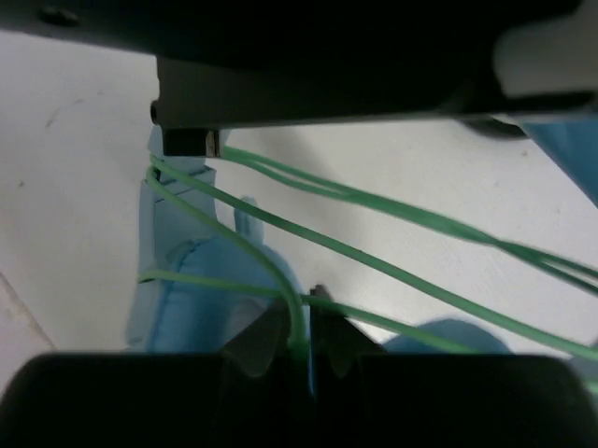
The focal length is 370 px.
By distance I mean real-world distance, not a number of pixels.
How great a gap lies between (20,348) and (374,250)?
333mm

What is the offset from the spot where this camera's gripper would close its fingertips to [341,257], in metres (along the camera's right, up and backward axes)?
(0.039, -0.007, -0.212)

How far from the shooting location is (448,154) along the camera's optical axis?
37.6 cm

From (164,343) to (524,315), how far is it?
37.2cm

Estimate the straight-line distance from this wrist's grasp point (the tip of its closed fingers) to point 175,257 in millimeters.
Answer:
53

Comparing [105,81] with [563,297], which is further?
[563,297]

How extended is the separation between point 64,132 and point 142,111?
75 millimetres

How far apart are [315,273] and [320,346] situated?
0.920ft

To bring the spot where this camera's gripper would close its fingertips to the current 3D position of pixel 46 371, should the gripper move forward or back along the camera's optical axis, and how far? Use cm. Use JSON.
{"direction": "back", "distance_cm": 11.6}

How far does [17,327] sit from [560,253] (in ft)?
1.744

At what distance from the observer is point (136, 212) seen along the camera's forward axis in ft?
1.132

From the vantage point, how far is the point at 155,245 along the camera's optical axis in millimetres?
149

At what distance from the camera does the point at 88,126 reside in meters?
0.344

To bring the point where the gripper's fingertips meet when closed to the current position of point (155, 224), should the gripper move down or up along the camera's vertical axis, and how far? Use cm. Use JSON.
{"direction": "up", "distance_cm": 2.4}

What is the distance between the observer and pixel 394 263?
366 mm

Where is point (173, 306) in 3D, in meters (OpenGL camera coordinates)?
(-0.051, -0.031, -0.143)

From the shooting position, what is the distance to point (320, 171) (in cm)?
36.3

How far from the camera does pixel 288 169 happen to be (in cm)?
36.0

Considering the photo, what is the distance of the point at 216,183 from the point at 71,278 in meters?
0.159

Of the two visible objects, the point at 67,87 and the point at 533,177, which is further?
the point at 533,177

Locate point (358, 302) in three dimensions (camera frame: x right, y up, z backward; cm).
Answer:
(5.4, -7.5, -36.1)

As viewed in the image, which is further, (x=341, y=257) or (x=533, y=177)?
(x=533, y=177)

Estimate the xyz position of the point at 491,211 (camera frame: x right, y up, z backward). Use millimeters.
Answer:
(195, 16, -378)

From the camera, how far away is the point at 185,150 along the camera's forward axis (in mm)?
90

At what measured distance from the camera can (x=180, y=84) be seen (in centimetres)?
7.0
